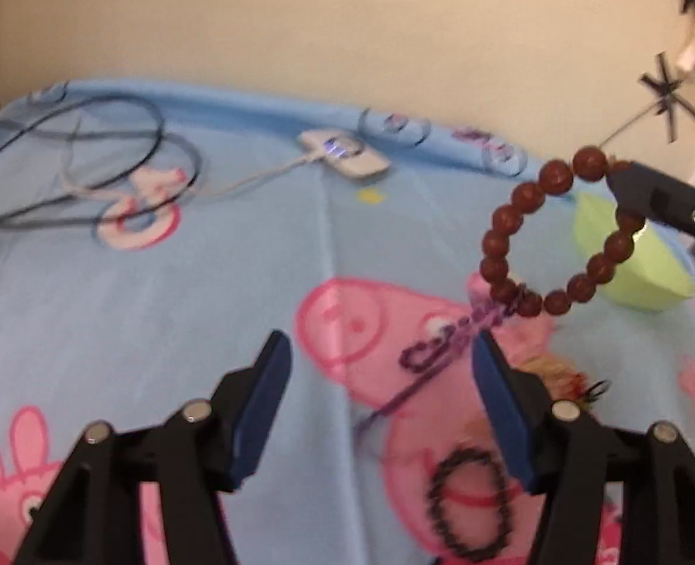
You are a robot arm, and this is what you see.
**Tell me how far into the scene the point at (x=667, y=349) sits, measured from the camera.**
In camera coordinates, the point at (x=667, y=349) has a depth of 30.4 cm.

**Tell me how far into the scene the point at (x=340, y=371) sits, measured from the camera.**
In camera coordinates, the point at (x=340, y=371) has a depth of 21.4 cm.

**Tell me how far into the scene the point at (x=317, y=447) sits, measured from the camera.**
In camera coordinates, the point at (x=317, y=447) has a depth of 17.9 cm.

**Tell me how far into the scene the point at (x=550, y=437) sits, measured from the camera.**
In camera coordinates, the point at (x=550, y=437) has a depth of 6.8 cm.

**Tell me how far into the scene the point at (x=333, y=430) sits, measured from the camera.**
In camera coordinates, the point at (x=333, y=430) has a depth of 18.8 cm.

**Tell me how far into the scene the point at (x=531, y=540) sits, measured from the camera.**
In camera coordinates, the point at (x=531, y=540) has a depth of 15.7 cm.

